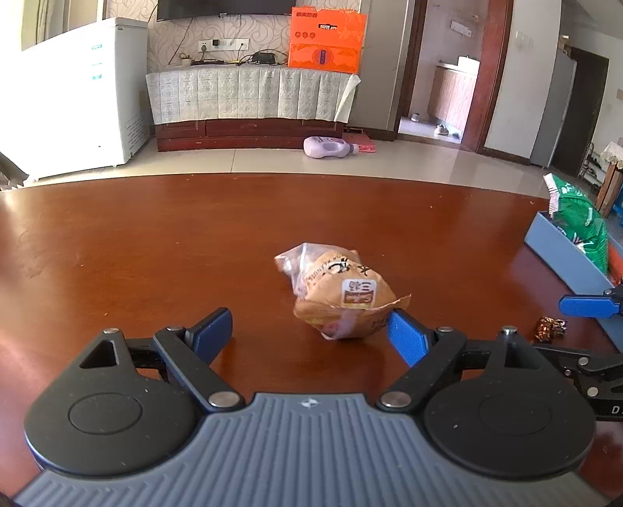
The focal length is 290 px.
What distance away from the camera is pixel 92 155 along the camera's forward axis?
1229 millimetres

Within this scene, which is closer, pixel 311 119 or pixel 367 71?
pixel 311 119

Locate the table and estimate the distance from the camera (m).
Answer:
(156,242), 0.212 m

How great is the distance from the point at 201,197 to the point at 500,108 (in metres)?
2.922

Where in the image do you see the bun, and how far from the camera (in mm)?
(339,293), 140 mm

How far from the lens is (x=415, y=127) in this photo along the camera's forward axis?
2775mm

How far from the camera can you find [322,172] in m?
1.461

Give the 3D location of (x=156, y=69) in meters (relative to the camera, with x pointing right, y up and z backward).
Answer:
(-1.070, 1.196, -1.524)

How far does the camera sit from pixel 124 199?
258 mm

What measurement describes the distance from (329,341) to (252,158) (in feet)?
4.936

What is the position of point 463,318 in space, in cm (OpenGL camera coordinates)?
(10.6, -5.3, -18.2)

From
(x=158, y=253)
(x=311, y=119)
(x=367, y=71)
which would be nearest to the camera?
(x=158, y=253)

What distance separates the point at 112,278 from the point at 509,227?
407 mm

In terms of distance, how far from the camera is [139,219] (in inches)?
9.19

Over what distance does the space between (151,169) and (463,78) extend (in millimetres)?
3113

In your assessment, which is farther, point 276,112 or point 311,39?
point 276,112

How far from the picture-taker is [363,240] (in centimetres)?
24.4

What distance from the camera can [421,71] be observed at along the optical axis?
2.959 m

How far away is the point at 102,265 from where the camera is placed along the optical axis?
0.182 meters
